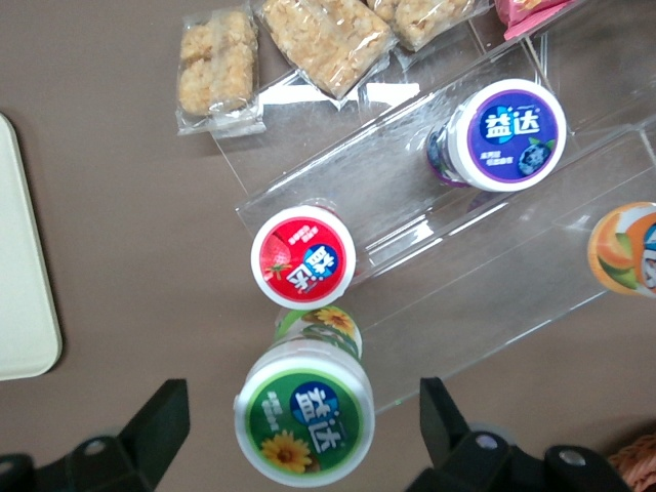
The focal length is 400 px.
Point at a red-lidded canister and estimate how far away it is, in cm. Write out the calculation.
Position in the image: (303, 256)
Edge pixels: (251, 257), (355, 257)
Apparent span = 355 - 251 = 104 px
Real span ~ 5.3 cm
Depth = focal length * real span / apparent span = 400 * 5.3 / 104 = 20.4 cm
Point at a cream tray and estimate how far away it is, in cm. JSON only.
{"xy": [19, 267], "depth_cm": 38.2}
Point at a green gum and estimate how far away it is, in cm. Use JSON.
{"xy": [305, 414], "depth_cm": 14.8}
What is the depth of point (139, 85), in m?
0.36
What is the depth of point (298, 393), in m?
0.15
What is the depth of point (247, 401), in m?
0.15
